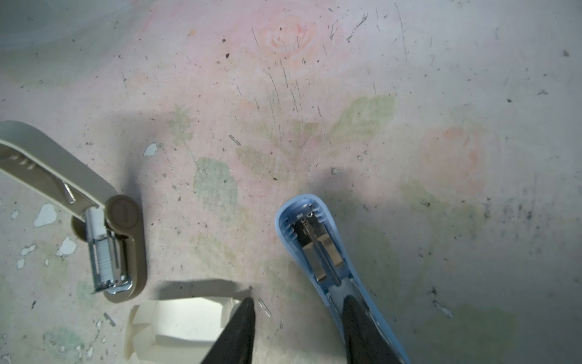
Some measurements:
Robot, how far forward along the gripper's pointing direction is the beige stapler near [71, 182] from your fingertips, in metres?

0.046

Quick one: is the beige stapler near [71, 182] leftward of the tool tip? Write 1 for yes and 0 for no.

1

